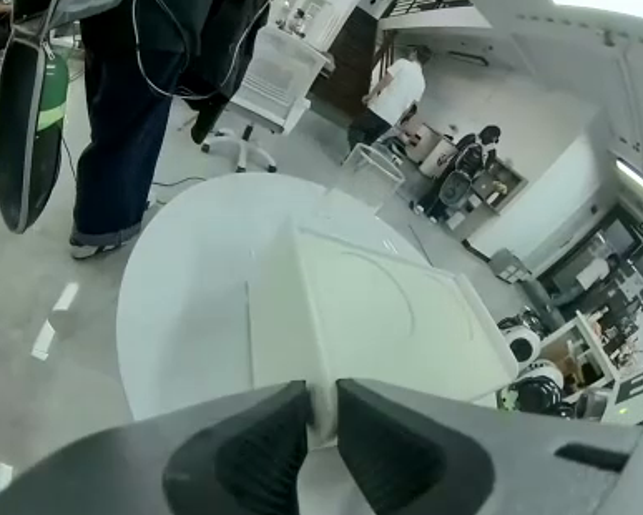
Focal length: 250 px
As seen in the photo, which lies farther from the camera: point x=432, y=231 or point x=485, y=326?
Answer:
point x=432, y=231
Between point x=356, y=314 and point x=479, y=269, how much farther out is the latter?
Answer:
~3.15 meters
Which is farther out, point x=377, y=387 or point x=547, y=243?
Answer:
point x=547, y=243
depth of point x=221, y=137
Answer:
~1.62 meters
